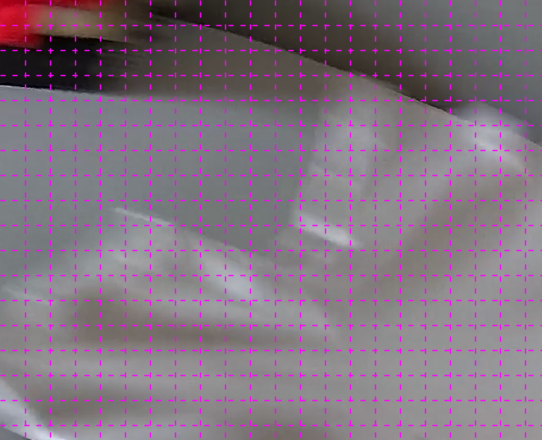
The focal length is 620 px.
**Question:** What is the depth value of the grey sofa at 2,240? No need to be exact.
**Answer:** 12 inches

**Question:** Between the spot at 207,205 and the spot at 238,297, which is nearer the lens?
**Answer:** The spot at 238,297

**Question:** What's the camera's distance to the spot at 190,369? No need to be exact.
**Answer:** 10 inches

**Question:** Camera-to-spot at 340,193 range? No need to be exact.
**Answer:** 17 inches

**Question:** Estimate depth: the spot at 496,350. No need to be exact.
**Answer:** 13 inches

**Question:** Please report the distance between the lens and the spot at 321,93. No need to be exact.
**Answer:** 22 inches

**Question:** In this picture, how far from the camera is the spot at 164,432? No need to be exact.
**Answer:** 9 inches

